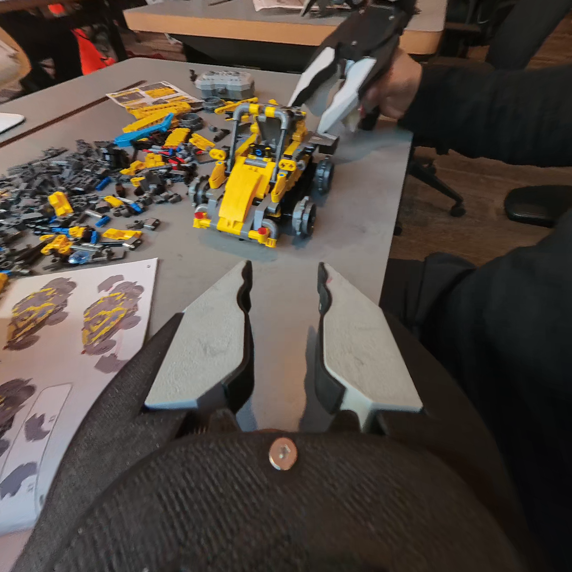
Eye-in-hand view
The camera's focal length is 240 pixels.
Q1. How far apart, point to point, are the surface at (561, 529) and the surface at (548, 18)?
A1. That's roughly 118.4 cm.

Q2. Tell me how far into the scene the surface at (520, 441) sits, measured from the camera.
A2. 16.8 cm or so.

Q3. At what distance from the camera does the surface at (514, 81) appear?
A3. I'd estimate 30.0 cm.

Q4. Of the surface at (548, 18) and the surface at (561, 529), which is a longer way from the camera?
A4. The surface at (548, 18) lies farther out.

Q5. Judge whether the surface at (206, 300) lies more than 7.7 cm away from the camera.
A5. yes

